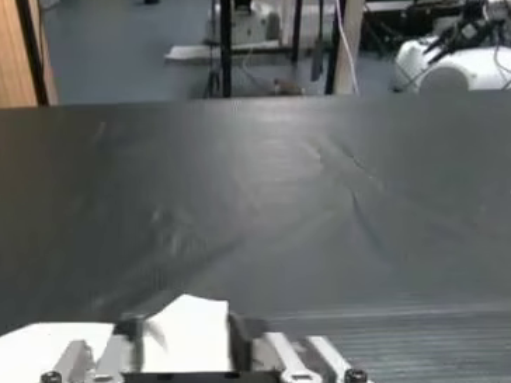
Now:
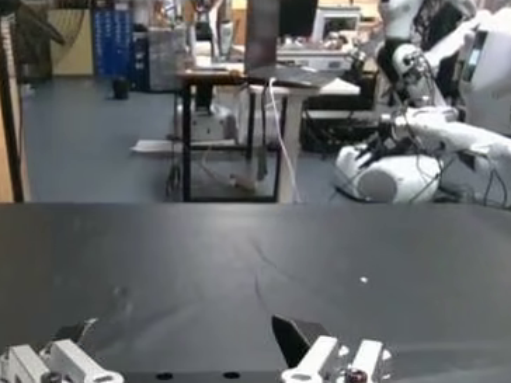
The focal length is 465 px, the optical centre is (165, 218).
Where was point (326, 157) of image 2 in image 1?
[383, 56]
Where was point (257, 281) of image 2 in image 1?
[354, 198]
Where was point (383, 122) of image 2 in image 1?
[472, 0]
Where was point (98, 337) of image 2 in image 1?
[133, 284]
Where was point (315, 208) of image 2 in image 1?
[417, 97]
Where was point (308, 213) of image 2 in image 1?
[409, 105]
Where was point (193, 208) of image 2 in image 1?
[251, 104]
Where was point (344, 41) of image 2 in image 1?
out of view
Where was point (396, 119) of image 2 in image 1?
out of view
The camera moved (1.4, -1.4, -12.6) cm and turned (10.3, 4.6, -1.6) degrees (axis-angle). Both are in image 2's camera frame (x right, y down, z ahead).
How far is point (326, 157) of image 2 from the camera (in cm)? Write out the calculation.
Match in image 1: (383, 56)
Lens distortion: small
Without the rotation = (383, 56) rotated by (-10.3, -4.6, 1.6) degrees = (334, 154)
Disparity in x = 334 − 326 = 8 px, too small to triangulate
Depth by eye ≈ 344.7 cm
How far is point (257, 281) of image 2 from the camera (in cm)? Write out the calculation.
Match in image 1: (354, 198)
Lens distortion: small
Without the rotation = (354, 198) rotated by (-10.3, -4.6, 1.6) degrees = (313, 286)
Disparity in x = 313 − 257 = 56 px
Pixels from centre = 313 − 165 = 148 px
Depth = (focal length × move right − pixels from centre × move ahead) / disparity = (465 × 1.4 − 148 × (-12.6)) / 56 = (651 − (-1864.8)) / 56 = 2515.8 / 56 = 44.9 cm
